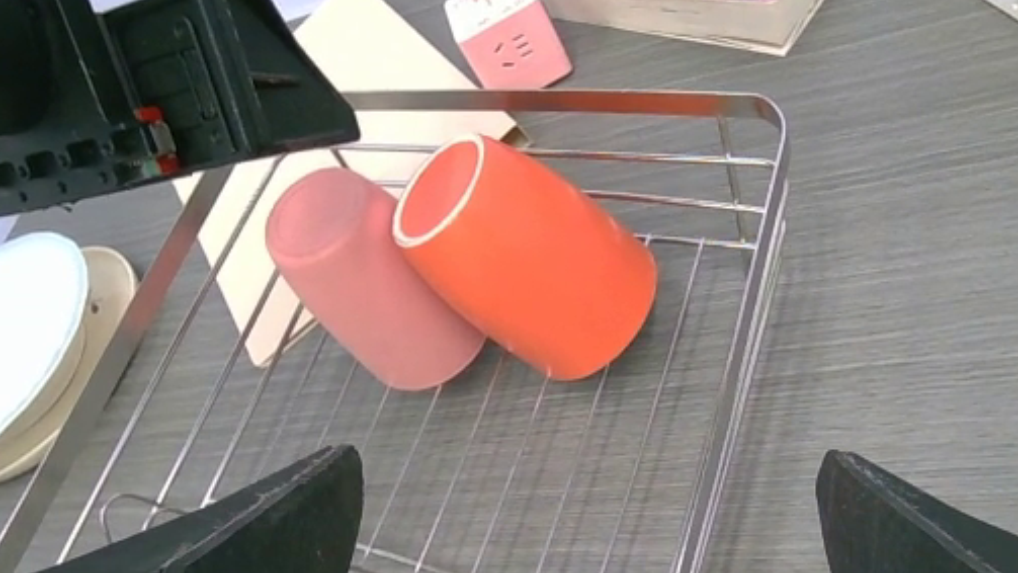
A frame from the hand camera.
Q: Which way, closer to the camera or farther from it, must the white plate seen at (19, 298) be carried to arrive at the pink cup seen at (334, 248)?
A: Closer
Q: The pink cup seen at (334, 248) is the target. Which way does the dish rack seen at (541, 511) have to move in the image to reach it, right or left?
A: Left
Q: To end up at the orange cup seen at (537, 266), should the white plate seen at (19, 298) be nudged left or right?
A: Right
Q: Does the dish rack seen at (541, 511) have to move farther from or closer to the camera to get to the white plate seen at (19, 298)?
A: Farther
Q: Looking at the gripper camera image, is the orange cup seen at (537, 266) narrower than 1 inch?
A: Nope
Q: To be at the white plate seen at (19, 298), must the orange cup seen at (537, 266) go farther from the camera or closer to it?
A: Farther
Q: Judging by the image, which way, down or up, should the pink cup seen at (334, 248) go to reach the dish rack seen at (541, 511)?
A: Down
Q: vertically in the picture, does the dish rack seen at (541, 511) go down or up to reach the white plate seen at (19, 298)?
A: Up
